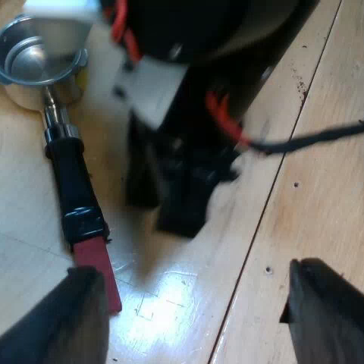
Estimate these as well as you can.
The camera sees pixel (47,339) at a depth of 8.1 centimetres.
The distance from the camera to pixel (125,250) is 30.9 centimetres.
A straight line from the metal holder near (41,61) to pixel (125,250) would be 14.9 centimetres long.
